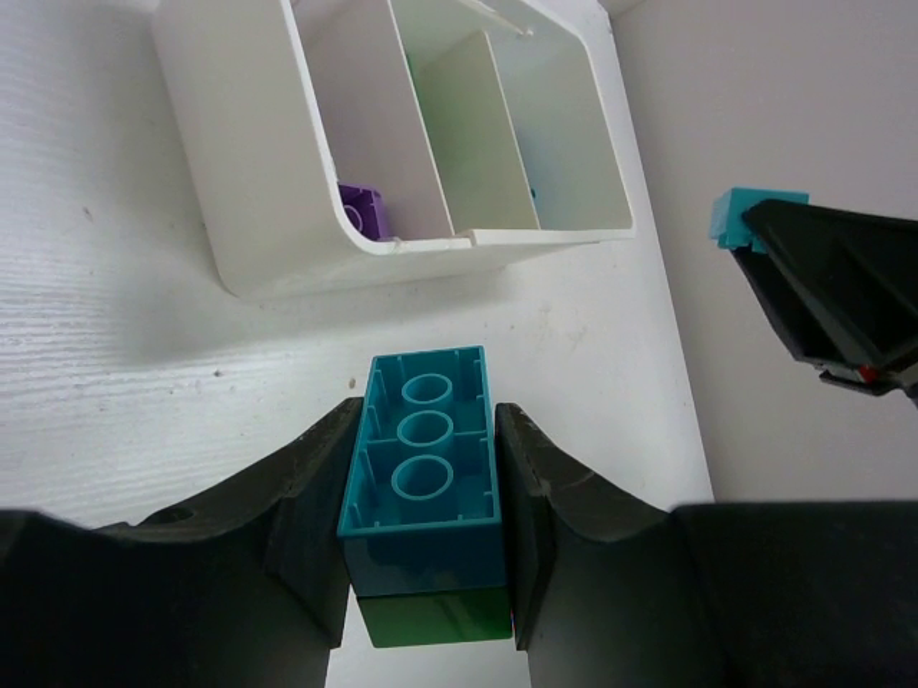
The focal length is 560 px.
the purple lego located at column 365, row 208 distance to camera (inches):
9.6
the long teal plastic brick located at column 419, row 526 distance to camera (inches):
4.0
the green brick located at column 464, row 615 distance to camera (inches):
4.4
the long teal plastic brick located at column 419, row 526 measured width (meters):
0.030
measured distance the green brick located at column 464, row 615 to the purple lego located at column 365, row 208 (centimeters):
18.0
